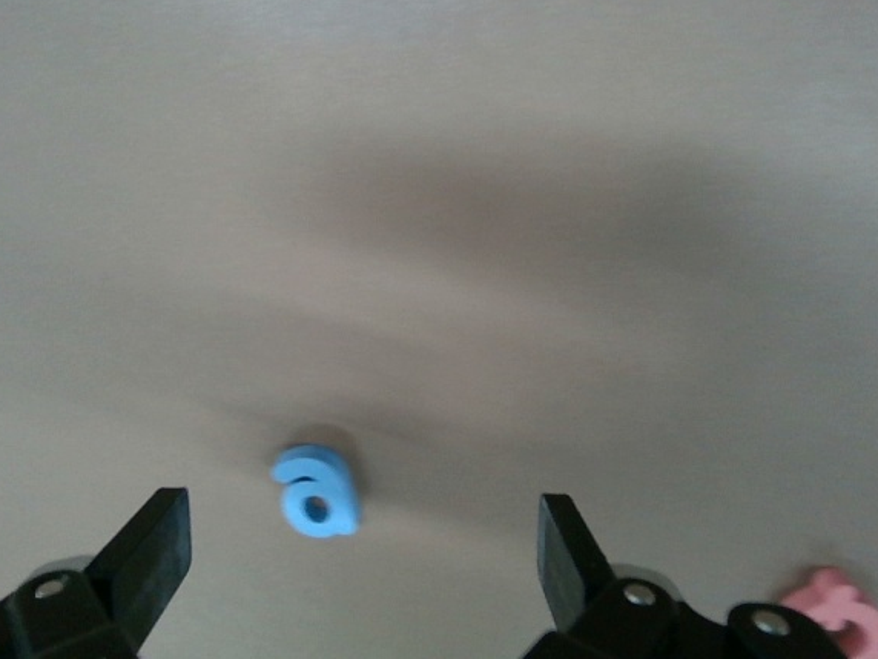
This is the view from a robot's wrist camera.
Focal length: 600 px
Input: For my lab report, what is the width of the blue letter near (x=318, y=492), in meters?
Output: around 0.026 meters
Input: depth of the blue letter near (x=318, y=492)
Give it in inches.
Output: around 8.0 inches
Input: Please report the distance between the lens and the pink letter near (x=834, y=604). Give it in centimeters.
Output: around 19.2 centimeters
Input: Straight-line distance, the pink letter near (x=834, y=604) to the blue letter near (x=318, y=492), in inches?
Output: around 6.8 inches
